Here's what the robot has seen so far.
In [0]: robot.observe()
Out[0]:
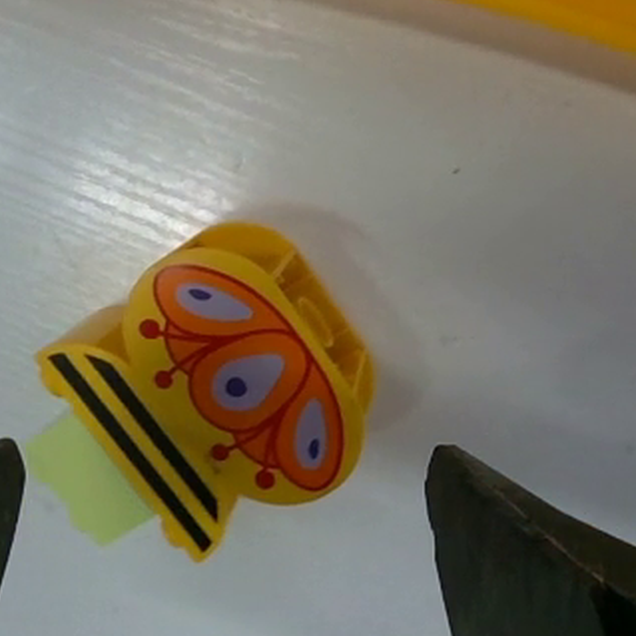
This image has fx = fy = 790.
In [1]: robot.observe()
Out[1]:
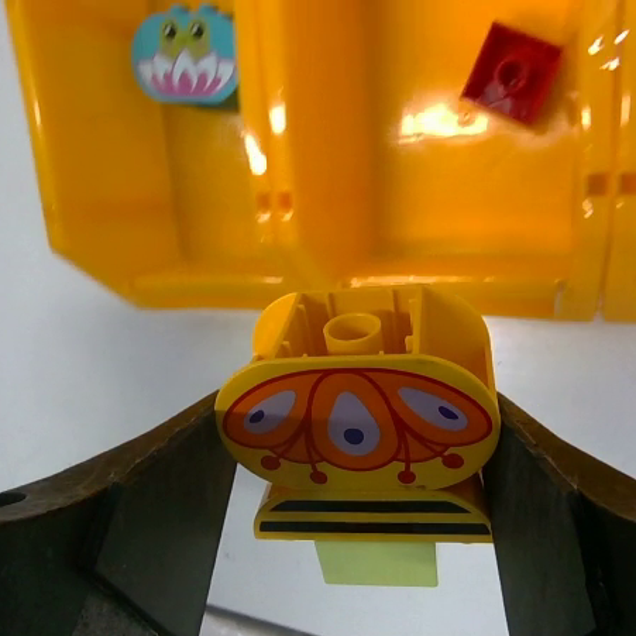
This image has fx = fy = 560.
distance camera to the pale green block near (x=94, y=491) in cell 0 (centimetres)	19.0
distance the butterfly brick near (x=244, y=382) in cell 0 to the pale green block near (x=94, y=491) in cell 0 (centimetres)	5.0
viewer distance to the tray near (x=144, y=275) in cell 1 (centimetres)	29.1
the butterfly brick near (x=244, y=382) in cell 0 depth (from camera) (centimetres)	17.0
